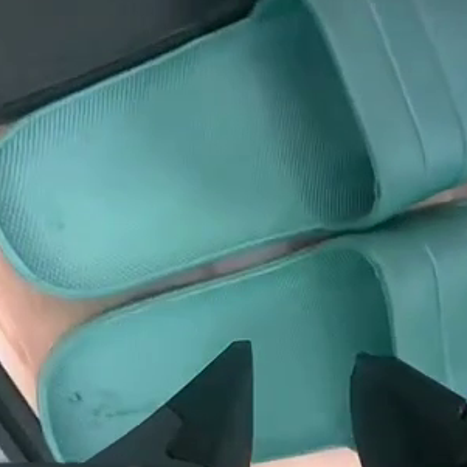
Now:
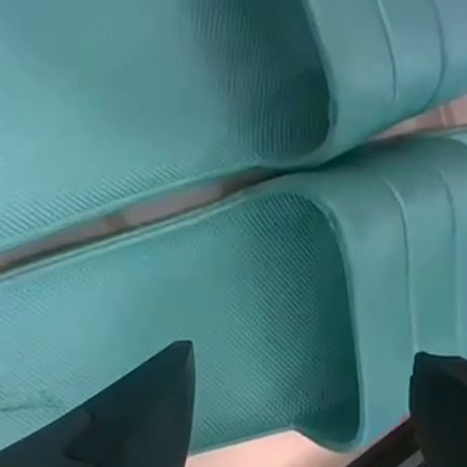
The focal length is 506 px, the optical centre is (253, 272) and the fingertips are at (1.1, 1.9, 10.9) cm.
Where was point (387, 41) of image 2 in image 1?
[417, 134]
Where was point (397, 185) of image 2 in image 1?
[430, 244]
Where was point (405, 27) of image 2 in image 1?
[431, 124]
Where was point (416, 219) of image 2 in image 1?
[444, 271]
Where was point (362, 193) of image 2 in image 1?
[401, 249]
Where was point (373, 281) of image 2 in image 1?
[409, 320]
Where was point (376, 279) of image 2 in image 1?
[412, 318]
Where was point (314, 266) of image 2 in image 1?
[364, 307]
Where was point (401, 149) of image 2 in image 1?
[434, 216]
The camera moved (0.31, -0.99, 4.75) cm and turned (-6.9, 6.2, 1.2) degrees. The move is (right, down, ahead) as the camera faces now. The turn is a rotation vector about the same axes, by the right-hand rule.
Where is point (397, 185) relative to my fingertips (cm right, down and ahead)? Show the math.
In image 1: (430, 244)
Lens distortion: small
With the camera's turn undone = (430, 244) rotated by (6.9, -6.2, -1.2) degrees = (371, 181)
Disparity in x = 371 - 397 = -26 px
Pixels from centre = 371 - 253 = 118 px
Depth = (focal length * move right - pixels from centre * move ahead) / disparity = (506 * 0.31 - 118 * 4.75) / (-26) = (156.86 - 560.5) / (-26) = -403.64 / (-26) = 15.5 cm
Right of the camera = (x - centre x) * depth / focal length = (397 - 253) * 15.5 / 506 = 4.4 cm
Down from the camera = (y - centre y) * depth / focal length = (185 - 272) * 15.5 / 506 = -2.7 cm
Offset = (right, down, depth) - fingertips = (4.4, -2.7, 15.5) - (1.1, 1.9, 10.9) = (3.3, -4.6, 4.6) cm
If I closed now, would that point be between the fingertips? no
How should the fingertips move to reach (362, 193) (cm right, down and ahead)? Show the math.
In image 1: (401, 249)
Lens distortion: small
With the camera's turn undone = (401, 249) rotated by (6.9, -6.2, -1.2) degrees = (343, 186)
Disparity in x = 343 - 362 = -19 px
Pixels from centre = 343 - 253 = 90 px
Depth = (focal length * move right - pixels from centre * move ahead) / disparity = (506 * 0.31 - 90 * 4.75) / (-19) = (156.86 - 427.5) / (-19) = -270.64 / (-19) = 14.2 cm
Right of the camera = (x - centre x) * depth / focal length = (362 - 253) * 14.2 / 506 = 3.1 cm
Down from the camera = (y - centre y) * depth / focal length = (193 - 272) * 14.2 / 506 = -2.2 cm
Offset = (right, down, depth) - fingertips = (3.1, -2.2, 14.2) - (1.1, 1.9, 10.9) = (2.0, -4.1, 3.3) cm
If I closed now, would that point be between the fingertips? no
